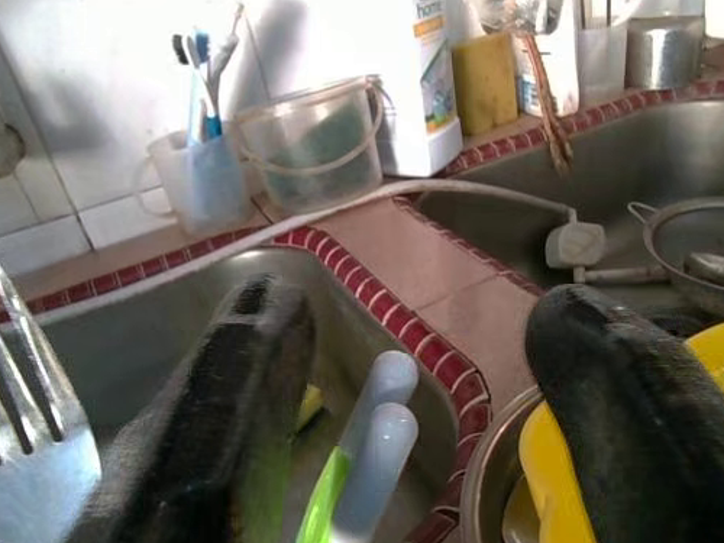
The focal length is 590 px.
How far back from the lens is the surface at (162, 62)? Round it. Approx. 49 centimetres.
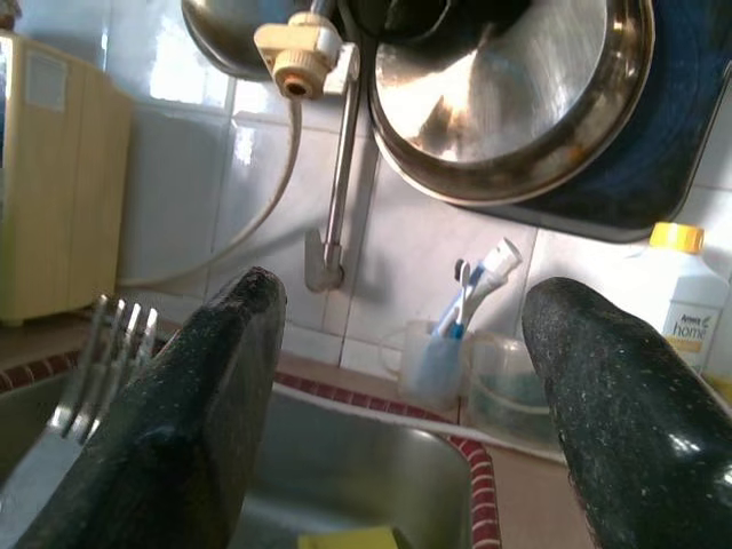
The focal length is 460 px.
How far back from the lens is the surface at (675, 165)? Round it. Approx. 43 centimetres.
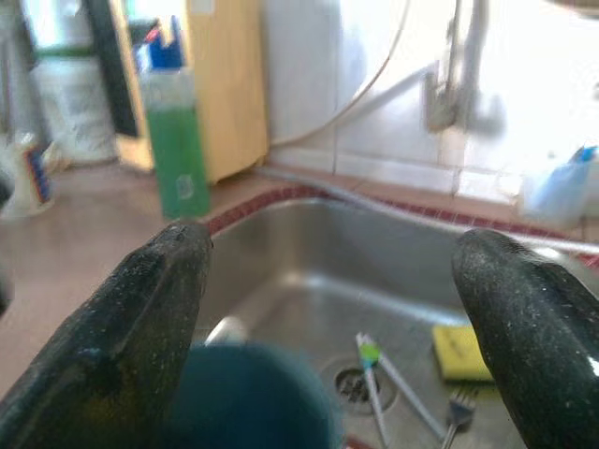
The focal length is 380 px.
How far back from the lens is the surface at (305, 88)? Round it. Approx. 59 centimetres.
